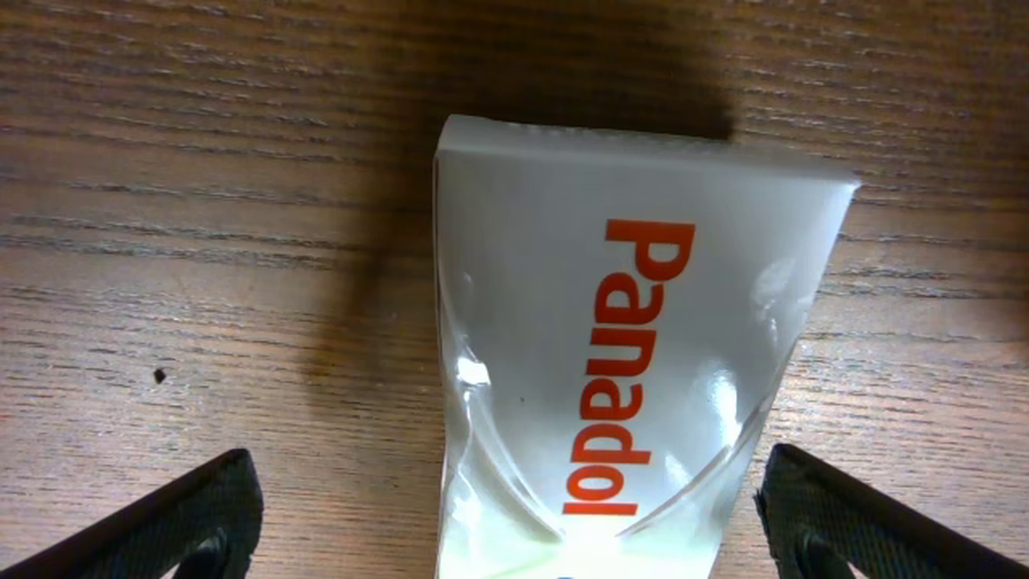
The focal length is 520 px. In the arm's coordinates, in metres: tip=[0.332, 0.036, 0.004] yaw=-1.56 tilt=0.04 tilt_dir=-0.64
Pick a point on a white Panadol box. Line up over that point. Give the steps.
White Panadol box: pixel (634, 340)
Where the gripper would land: (509, 475)
Error right in the image ≈ 0.017 m
Error up in the image ≈ 0.034 m
Image right, in the arm's axes = (cos(yaw), sin(yaw)) = (cos(-1.56), sin(-1.56)) = (0.011, -1.000)
Image up, in the arm's axes = (-sin(yaw), cos(yaw)) = (1.000, 0.011)
Move = error right × image right + error up × image up = 0.017 × (0.011, -1.000) + 0.034 × (1.000, 0.011) = (0.034, -0.017) m
New position = tip + move = (0.332, 0.036) + (0.034, -0.017) = (0.366, 0.019) m
Distance to move = √(0.034² + (-0.017)²) = 0.038 m
Lined up already (within 0.02 m)? 0.038 ≥ 0.02, so no
